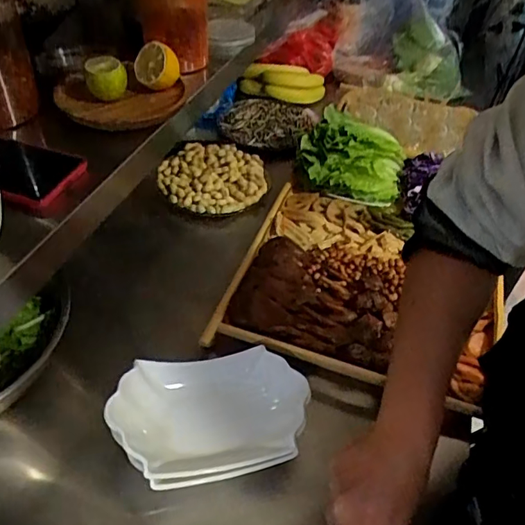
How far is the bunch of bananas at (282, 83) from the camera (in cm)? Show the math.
Edges: (242, 74), (325, 89)
Actual span ≈ 17.9 cm
Apparent span = √((325 − 242)² + (89 − 74)²) = 84 px
Focal length ≈ 500 px
Distance from the camera = focal length × actual span ÷ apparent span = 500 × 17.9 ÷ 84 = 106.5 cm
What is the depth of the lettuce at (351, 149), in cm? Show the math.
Edges: (299, 144), (399, 193)
Actual span ≈ 18.1 cm
Apparent span = √((399 − 299)² + (193 − 144)²) = 111 px
Distance from the camera = focal length × actual span ÷ apparent span = 500 × 18.1 ÷ 111 = 81.5 cm
